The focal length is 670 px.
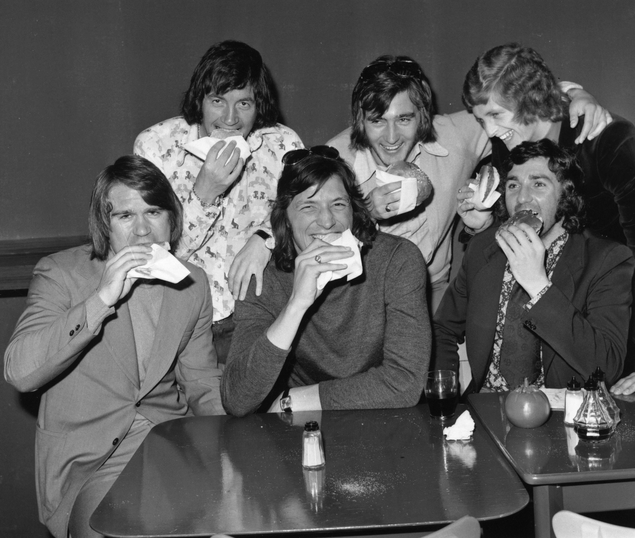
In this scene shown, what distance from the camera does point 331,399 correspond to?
91.5 inches

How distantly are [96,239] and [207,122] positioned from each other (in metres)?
0.74

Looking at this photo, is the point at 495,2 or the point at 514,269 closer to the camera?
the point at 514,269

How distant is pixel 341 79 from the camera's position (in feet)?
12.2

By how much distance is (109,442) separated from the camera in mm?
2436

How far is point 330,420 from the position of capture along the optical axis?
7.16ft

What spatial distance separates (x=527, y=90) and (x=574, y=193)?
1.74 feet

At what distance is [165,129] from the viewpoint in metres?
3.04

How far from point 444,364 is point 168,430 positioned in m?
1.23

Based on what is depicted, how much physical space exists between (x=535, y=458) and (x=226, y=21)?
2.82m

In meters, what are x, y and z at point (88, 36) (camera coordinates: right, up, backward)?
(-1.22, 1.24, -3.55)

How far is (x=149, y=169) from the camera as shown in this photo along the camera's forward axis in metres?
2.65

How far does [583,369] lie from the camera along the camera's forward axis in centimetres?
244

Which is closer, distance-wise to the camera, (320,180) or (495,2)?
(320,180)

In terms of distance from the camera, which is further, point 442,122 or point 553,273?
point 442,122

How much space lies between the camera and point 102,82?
359cm

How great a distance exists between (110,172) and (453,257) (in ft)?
6.64

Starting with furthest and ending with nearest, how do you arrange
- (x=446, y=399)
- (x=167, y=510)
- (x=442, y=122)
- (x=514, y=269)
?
(x=442, y=122), (x=514, y=269), (x=446, y=399), (x=167, y=510)

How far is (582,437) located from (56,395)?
1808 mm

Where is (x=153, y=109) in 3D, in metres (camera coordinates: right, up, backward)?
(-0.90, 0.87, -3.64)

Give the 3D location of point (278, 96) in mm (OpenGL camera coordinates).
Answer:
(-216, 961, -3727)

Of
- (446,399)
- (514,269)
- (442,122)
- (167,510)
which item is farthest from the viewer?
(442,122)

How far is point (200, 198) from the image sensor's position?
2.89 metres
